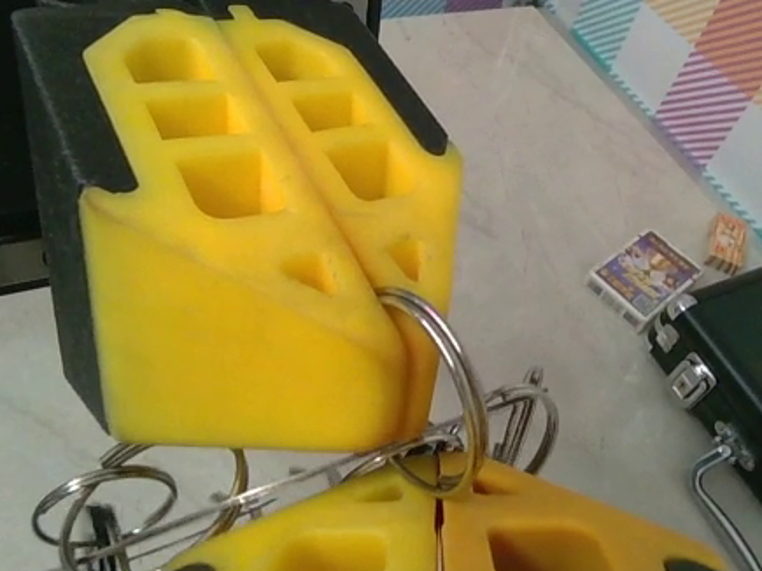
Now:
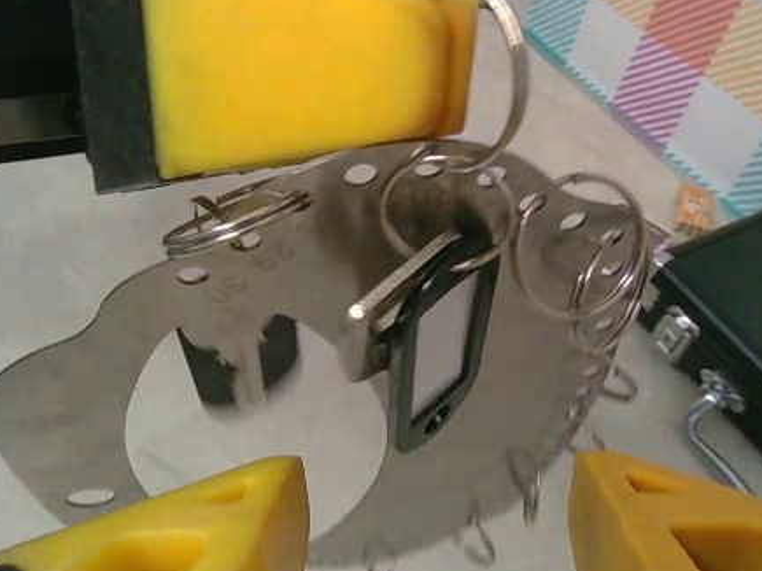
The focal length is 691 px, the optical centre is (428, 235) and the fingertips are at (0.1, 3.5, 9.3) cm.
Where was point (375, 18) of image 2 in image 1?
[327, 349]
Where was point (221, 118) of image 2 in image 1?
[169, 403]
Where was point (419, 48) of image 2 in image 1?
[374, 380]
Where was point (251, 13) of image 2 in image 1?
[195, 328]
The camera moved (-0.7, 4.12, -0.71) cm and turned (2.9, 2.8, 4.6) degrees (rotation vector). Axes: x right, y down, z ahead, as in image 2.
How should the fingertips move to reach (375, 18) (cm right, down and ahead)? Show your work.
In image 1: (327, 349)
Lens distortion: small
Without the rotation = (327, 349) rotated by (-2.9, -2.8, -4.6) degrees = (302, 396)
Shift in y = 396 - 18 = 378 px
Pixels from centre = 396 - 235 = 161 px
Depth = (focal length × move down - pixels from centre × move ahead) / shift = (691 × 4.12 - 161 × (-0.71)) / 378 = (2846.92 - (-114.31)) / 378 = 2961.23 / 378 = 7.8 cm
Right of the camera = (x - centre x) × depth / focal length = (375 - 428) × 7.8 / 691 = -0.6 cm
Down from the camera = (y - centre y) × depth / focal length = (18 - 235) × 7.8 / 691 = -2.4 cm
Offset = (right, down, depth) - fingertips = (-0.6, -2.4, 7.8) - (0.1, 3.5, 9.3) = (-0.7, -5.9, -1.5) cm
Between the fingers? no
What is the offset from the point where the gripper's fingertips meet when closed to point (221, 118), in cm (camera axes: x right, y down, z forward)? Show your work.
In image 1: (169, 403)
Lens distortion: small
Without the rotation = (169, 403) rotated by (-2.9, -2.8, -4.6) degrees = (142, 467)
Shift in y = 467 - 118 = 349 px
Pixels from centre = 467 - 235 = 232 px
Depth = (focal length × move down - pixels from centre × move ahead) / shift = (691 × 4.12 - 232 × (-0.71)) / 349 = (2846.92 - (-164.72)) / 349 = 3011.64 / 349 = 8.6 cm
Right of the camera = (x - centre x) × depth / focal length = (221 - 428) × 8.6 / 691 = -2.6 cm
Down from the camera = (y - centre y) × depth / focal length = (118 - 235) × 8.6 / 691 = -1.5 cm
Offset = (right, down, depth) - fingertips = (-2.6, -1.5, 8.6) - (0.1, 3.5, 9.3) = (-2.7, -5.0, -0.7) cm
Between the fingers? no
